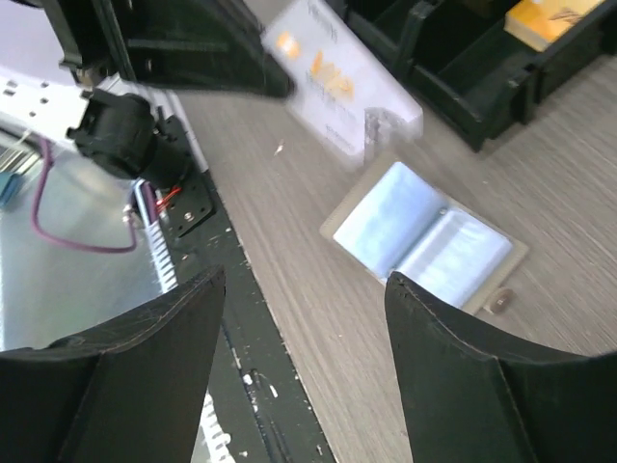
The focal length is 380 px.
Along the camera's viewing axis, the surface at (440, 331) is 9 cm out.
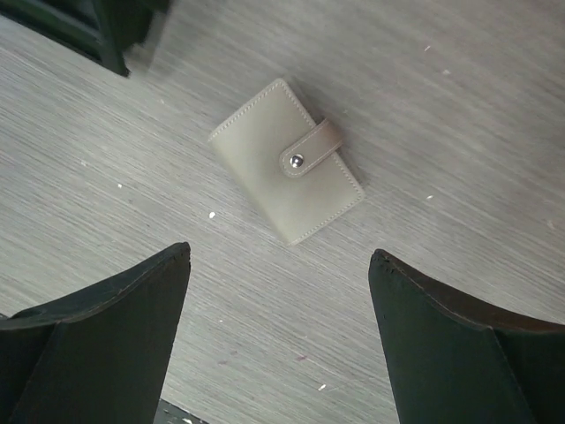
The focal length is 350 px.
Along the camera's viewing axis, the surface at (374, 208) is 27 cm out.
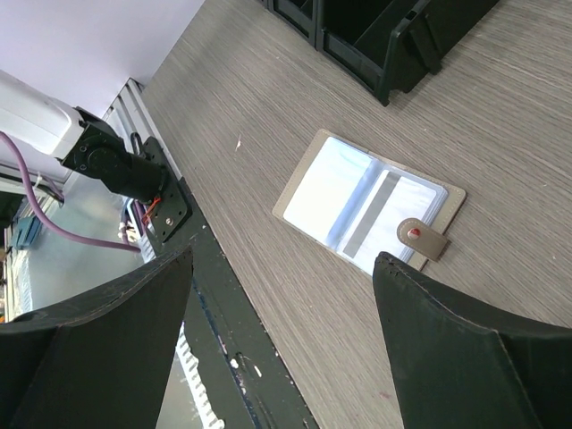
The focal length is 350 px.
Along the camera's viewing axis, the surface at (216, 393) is 38 cm out.
